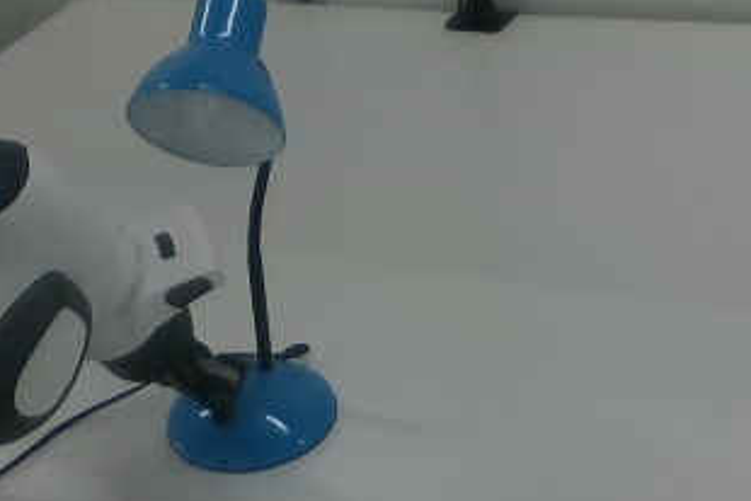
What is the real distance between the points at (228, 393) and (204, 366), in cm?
2.6
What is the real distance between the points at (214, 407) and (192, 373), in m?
0.088
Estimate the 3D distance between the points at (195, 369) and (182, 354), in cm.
2.0
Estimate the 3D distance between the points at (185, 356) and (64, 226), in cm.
18.6
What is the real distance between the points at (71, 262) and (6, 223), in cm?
6.0
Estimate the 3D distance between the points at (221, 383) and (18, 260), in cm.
24.7
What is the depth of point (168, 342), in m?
1.021
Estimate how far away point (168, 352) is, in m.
1.025
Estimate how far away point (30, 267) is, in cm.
87.6
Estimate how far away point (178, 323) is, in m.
1.026
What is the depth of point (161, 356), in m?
1.023
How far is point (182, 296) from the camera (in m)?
0.980
